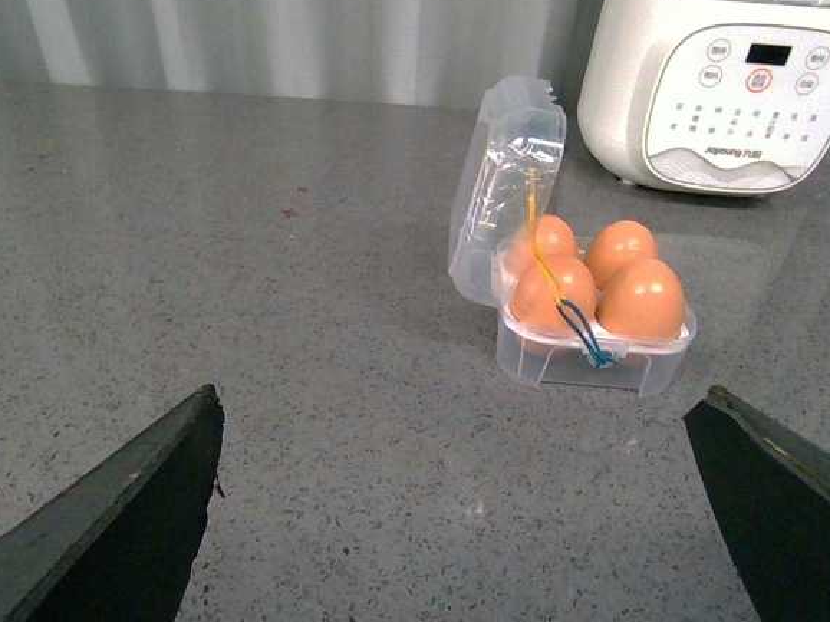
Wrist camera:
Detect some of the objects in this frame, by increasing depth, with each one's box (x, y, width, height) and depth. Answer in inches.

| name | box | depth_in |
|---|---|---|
| clear plastic egg carton | [449, 78, 247, 318] | 9.1 |
| brown egg | [597, 259, 88, 81] | 10.8 |
| brown egg | [510, 256, 86, 79] | 11.1 |
| brown egg | [584, 220, 75, 69] | 12.3 |
| brown egg | [505, 214, 74, 63] | 12.4 |

